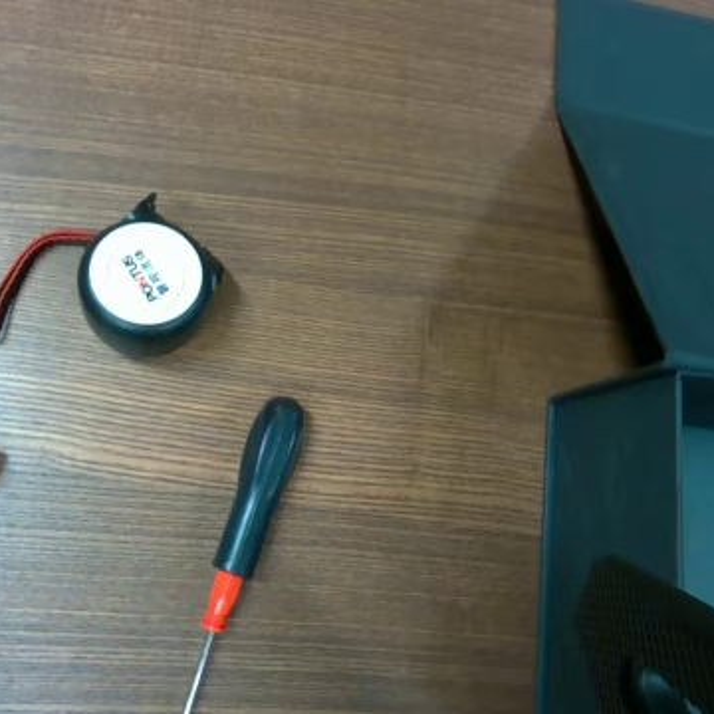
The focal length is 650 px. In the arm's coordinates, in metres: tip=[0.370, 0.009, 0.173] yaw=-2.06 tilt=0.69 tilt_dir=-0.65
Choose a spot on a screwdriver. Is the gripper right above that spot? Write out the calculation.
Screwdriver: at (270, 453)
Spot straight below the gripper: (221, 535)
Offset right in the picture ≈ 0.019 m
Offset up in the picture ≈ 0.033 m
Picture right, in the arm's axes = (cos(yaw), sin(yaw)) = (cos(-2.06), sin(-2.06)) = (-0.470, -0.883)
Picture up, in the arm's axes = (-sin(yaw), cos(yaw)) = (0.883, -0.470)
Move = offset right × picture right + offset up × picture up = 0.019 × (-0.470, -0.883) + 0.033 × (0.883, -0.470) = (0.020, -0.032) m
Goal = tip + move = (0.370, 0.009) + (0.020, -0.032) = (0.390, -0.023) m
Distance to move = √(0.020² + (-0.032)²) = 0.038 m
Lined up (within 0.02 m)? 0.038 ≥ 0.02, so no
